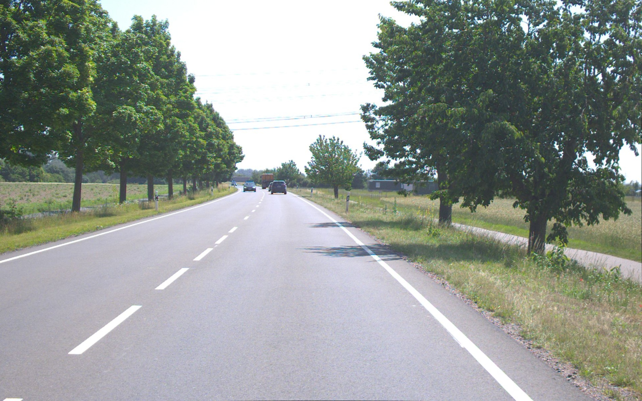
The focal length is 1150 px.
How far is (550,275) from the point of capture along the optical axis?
19643 mm

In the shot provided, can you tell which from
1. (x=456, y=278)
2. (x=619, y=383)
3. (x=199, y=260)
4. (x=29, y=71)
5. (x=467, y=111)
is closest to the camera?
(x=619, y=383)

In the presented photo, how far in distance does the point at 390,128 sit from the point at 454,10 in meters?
16.2

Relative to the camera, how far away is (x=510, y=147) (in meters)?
25.3

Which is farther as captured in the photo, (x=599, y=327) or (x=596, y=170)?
(x=596, y=170)

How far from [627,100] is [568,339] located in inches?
649

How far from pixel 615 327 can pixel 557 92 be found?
45.8 feet

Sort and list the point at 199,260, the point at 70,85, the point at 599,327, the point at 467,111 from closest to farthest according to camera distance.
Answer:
1. the point at 599,327
2. the point at 199,260
3. the point at 467,111
4. the point at 70,85

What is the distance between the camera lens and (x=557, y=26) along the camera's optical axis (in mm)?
25834

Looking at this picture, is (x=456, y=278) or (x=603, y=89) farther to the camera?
(x=603, y=89)

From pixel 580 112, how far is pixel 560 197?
201 centimetres

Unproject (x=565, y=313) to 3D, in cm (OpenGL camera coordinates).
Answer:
(296, -140, -1374)

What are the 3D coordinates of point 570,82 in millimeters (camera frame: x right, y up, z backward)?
(6327, 2846, -28757)

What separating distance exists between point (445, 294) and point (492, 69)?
1099 centimetres

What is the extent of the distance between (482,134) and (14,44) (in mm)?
16842

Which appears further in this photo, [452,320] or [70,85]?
[70,85]

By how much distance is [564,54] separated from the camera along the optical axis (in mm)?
26328

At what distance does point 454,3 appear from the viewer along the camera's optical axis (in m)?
28.7

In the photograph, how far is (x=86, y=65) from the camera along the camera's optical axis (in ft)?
111

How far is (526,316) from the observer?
1283 centimetres

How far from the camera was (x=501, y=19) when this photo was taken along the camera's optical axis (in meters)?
25.7

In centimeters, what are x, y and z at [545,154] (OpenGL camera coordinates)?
(474, 88, -2399)

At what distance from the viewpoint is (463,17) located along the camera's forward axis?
26467 millimetres
